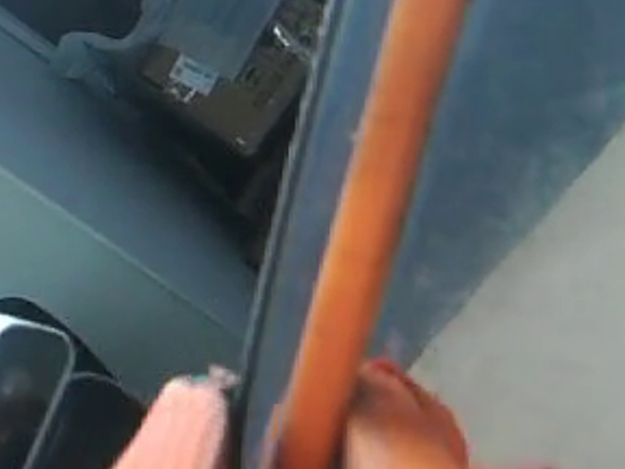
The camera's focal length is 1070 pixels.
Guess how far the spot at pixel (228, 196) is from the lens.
About 2.07 metres from the camera.
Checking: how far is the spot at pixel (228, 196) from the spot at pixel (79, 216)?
My estimate is 0.65 metres.
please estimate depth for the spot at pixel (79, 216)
About 1.44 metres.
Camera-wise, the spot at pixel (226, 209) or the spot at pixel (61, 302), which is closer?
I'd say the spot at pixel (61, 302).
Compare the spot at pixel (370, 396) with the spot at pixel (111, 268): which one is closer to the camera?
The closer one is the spot at pixel (370, 396).
